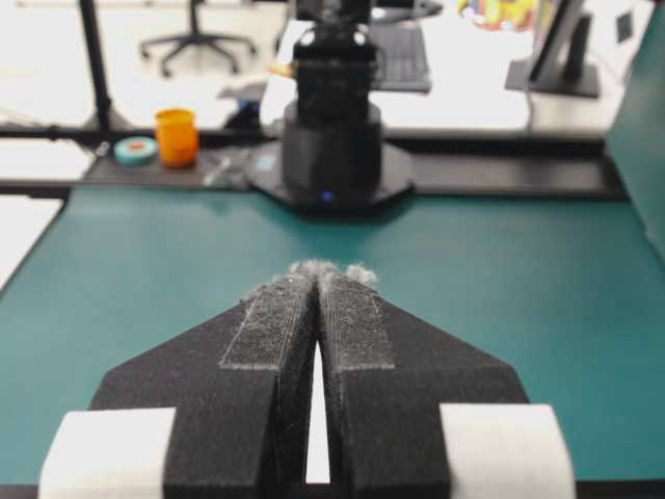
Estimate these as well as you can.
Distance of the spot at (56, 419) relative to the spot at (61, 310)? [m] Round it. About 0.13 m
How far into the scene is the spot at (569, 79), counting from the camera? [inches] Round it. About 49 in
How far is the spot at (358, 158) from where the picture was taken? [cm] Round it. About 72 cm
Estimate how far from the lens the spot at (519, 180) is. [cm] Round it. About 83 cm
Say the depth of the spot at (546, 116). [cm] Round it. About 108 cm
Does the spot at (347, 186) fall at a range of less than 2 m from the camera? Yep
